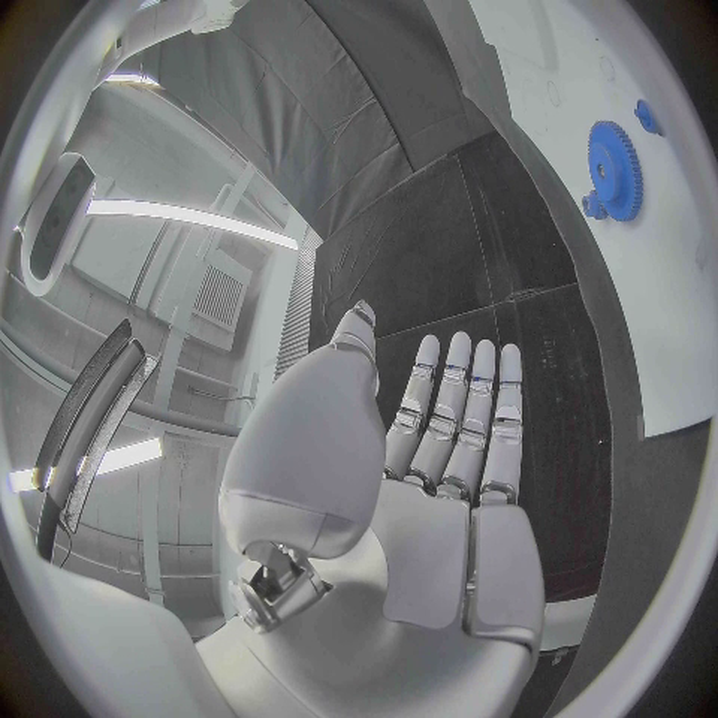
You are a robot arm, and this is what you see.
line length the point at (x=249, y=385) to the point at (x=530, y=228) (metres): 1.903
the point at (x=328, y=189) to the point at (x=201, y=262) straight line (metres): 1.371
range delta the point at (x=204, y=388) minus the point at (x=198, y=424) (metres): 0.496
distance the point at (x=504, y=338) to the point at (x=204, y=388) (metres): 2.357
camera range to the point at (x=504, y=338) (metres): 0.546
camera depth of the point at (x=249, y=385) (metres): 1.533
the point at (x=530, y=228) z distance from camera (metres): 0.508
